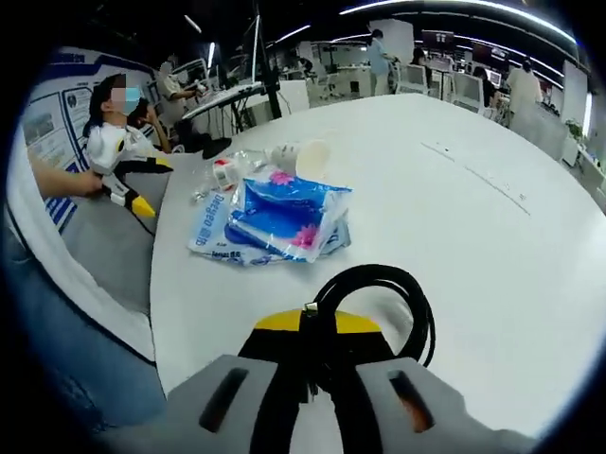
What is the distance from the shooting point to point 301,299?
184 mm

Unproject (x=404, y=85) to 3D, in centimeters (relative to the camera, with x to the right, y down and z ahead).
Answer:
(132.1, -196.2, 217.6)

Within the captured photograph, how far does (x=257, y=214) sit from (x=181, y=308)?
0.16 metres

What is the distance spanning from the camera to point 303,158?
278 mm

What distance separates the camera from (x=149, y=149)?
605mm

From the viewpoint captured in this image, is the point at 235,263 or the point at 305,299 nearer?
the point at 305,299

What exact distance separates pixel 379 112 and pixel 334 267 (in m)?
0.57

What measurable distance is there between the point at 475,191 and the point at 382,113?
0.43 meters

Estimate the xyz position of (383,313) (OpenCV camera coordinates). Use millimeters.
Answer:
(63, 84, 160)

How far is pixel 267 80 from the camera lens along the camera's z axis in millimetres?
613

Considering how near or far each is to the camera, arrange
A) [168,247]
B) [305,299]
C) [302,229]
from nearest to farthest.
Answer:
1. [305,299]
2. [302,229]
3. [168,247]

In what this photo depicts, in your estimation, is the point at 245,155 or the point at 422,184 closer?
the point at 422,184

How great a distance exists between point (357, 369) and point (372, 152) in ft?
1.22

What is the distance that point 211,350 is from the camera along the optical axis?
151 millimetres

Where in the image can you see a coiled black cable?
(379, 293)

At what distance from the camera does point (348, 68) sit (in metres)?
3.60

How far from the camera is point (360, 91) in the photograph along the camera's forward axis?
3.62 metres

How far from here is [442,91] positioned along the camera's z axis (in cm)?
230.9
